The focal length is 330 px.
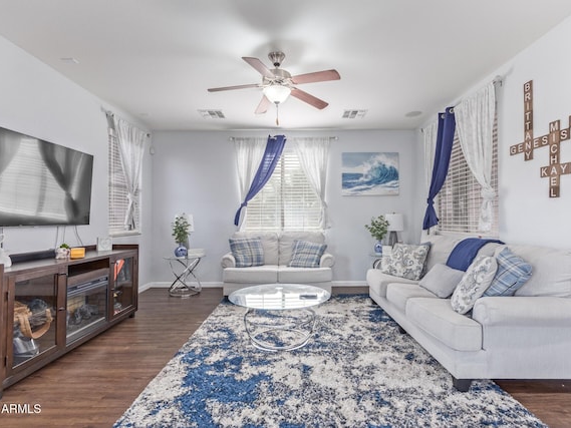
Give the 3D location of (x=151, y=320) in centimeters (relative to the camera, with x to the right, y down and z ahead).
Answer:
(-158, 125, 390)

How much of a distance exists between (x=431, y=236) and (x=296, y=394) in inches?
124

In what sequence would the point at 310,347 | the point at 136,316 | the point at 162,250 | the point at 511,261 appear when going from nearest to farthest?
the point at 511,261, the point at 310,347, the point at 136,316, the point at 162,250

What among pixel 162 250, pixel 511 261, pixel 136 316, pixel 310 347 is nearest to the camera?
pixel 511 261

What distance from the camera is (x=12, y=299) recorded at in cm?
231

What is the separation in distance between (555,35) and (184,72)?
3.38 metres

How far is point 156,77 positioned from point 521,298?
3.93 meters

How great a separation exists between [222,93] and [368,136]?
2.78 metres

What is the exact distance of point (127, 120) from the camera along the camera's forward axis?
4975 millimetres

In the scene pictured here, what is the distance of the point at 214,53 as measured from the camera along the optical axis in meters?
3.08

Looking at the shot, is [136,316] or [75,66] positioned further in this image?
[136,316]

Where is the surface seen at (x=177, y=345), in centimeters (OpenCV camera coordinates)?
(-102, 123, 311)

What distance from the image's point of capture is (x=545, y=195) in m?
2.81

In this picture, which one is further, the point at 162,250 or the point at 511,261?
the point at 162,250

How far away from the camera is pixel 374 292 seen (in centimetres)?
413

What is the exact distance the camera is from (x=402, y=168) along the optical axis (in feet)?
18.7

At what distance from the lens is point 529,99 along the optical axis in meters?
2.97

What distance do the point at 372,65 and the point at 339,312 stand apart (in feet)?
9.28

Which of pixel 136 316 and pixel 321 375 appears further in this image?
pixel 136 316

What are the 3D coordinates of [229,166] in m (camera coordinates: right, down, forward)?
(-0.98, -0.82, 5.76)

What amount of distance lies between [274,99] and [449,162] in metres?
2.69

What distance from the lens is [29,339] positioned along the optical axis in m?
2.51

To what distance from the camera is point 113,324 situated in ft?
11.8
